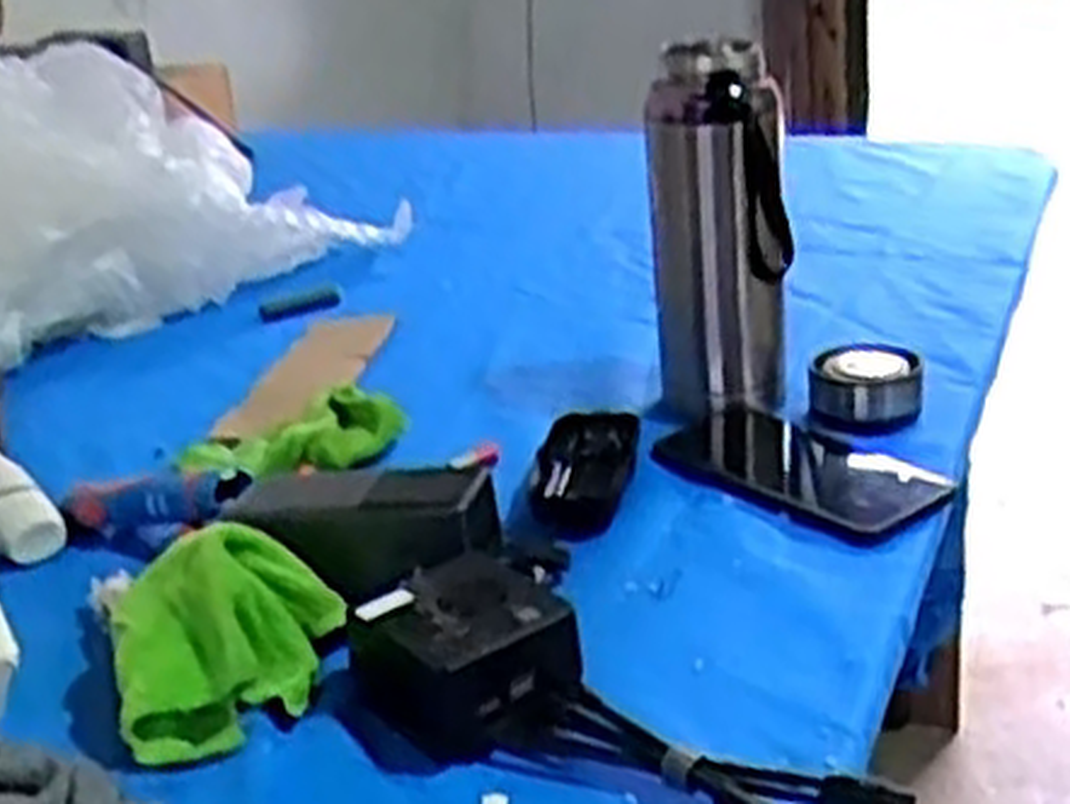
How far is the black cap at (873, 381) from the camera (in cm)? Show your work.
Edge pixels: (809, 386), (923, 386)
True size ≈ 6.8 cm
Apparent size = 923 - 809 = 114 px
Focal length ≈ 1520 px
Distance = focal length * true size / apparent size = 1520 * 6.8 / 114 = 90.7 cm
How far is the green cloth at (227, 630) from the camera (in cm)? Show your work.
Edge pixels: (227, 522), (227, 754)
True size ≈ 10.1 cm
Apparent size = 754 - 522 = 232 px
Distance = focal length * true size / apparent size = 1520 * 10.1 / 232 = 66.2 cm
